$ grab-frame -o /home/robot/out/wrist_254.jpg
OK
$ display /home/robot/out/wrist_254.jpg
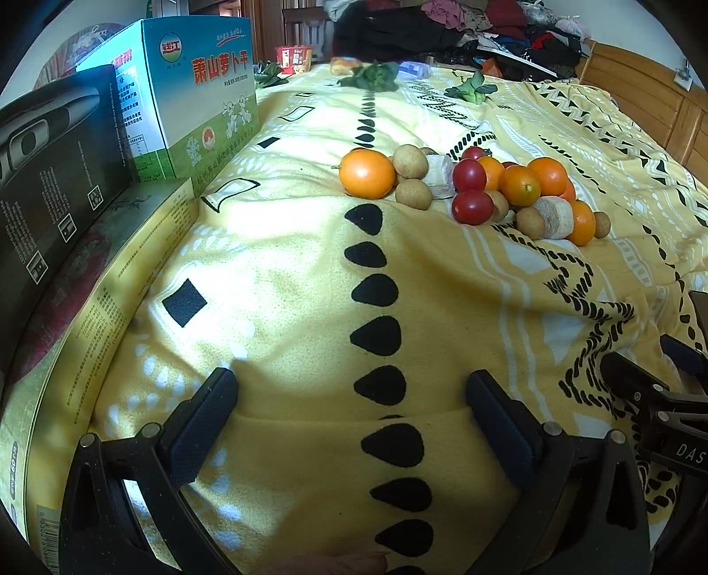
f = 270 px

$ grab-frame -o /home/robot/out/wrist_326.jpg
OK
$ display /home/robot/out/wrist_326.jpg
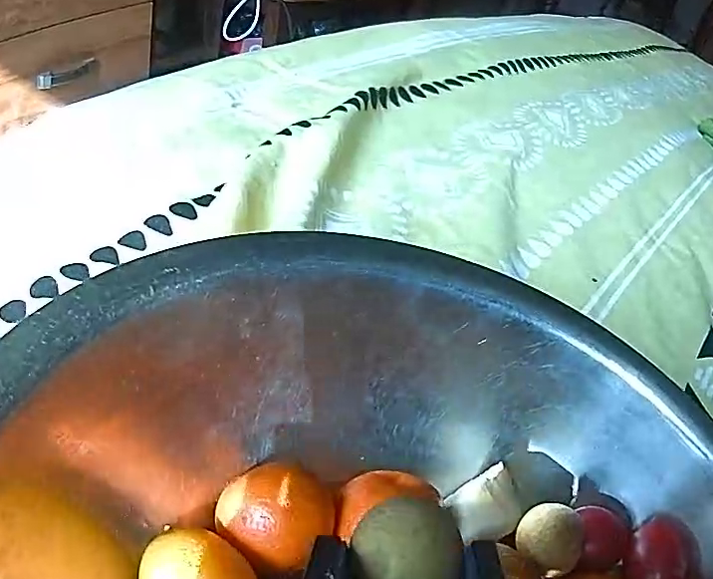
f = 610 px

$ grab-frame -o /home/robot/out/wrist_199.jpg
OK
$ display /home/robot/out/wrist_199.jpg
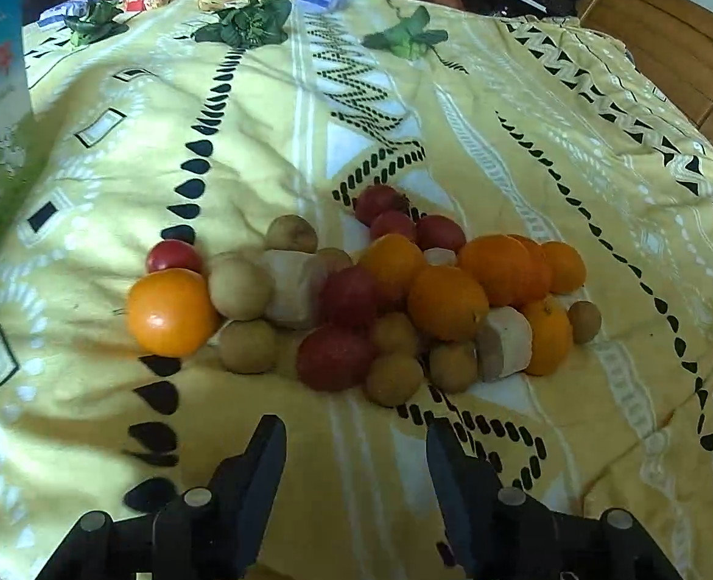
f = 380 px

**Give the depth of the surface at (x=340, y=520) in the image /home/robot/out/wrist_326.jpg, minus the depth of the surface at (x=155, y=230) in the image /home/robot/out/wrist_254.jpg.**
7.0 cm

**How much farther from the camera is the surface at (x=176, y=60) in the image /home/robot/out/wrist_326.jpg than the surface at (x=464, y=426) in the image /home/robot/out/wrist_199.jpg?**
104.0 cm

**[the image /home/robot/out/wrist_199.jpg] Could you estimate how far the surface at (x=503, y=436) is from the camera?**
14.2 cm

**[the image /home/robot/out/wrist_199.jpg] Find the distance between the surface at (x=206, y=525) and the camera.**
6.4 cm

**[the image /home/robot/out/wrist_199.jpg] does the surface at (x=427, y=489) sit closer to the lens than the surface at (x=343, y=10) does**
Yep

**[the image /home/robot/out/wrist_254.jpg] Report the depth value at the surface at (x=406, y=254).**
11.3 cm

